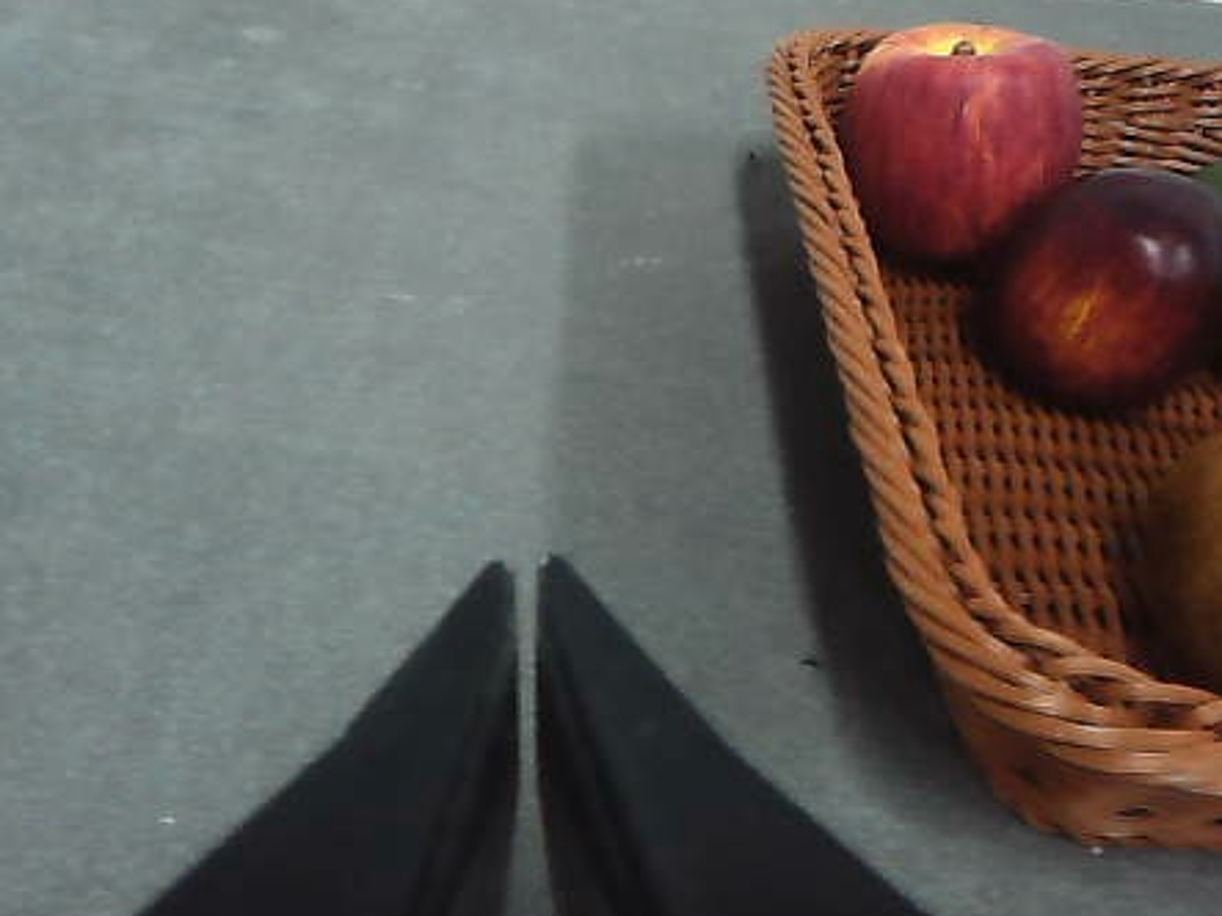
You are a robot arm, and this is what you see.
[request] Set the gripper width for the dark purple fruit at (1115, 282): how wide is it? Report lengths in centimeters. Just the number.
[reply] 6.7
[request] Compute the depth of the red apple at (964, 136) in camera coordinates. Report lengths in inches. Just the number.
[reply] 14.0
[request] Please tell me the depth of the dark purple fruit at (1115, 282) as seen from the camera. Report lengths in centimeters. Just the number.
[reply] 31.2
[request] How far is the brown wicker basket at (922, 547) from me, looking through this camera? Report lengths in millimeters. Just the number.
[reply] 212
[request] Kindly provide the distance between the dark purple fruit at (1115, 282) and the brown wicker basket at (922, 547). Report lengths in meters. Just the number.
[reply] 0.136
